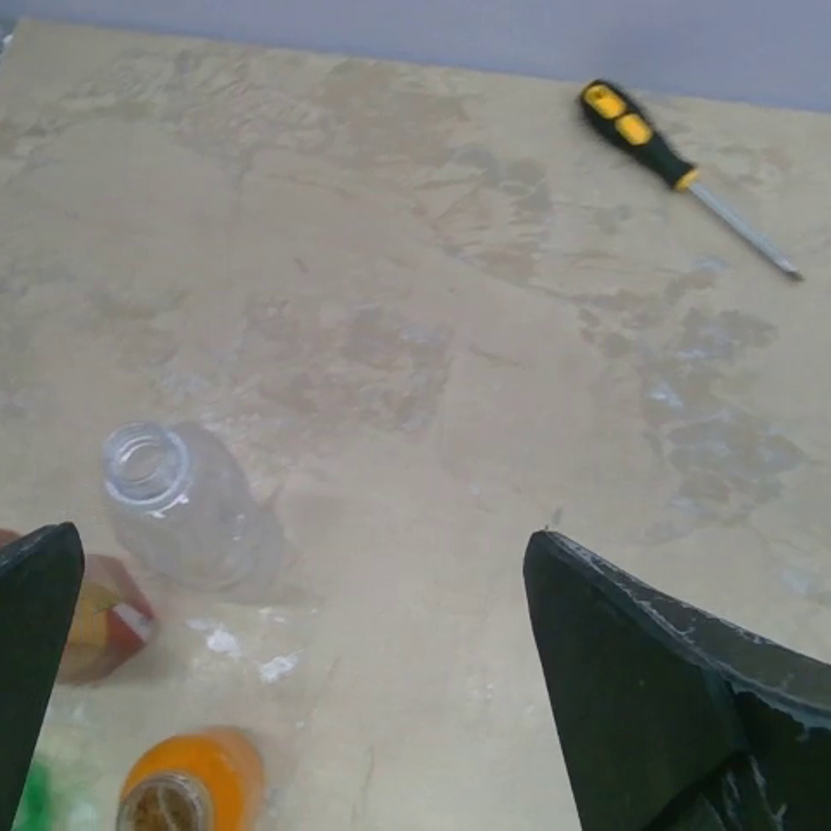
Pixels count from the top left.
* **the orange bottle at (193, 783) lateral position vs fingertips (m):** 0.057 left
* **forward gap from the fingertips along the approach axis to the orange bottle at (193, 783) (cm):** 1.9
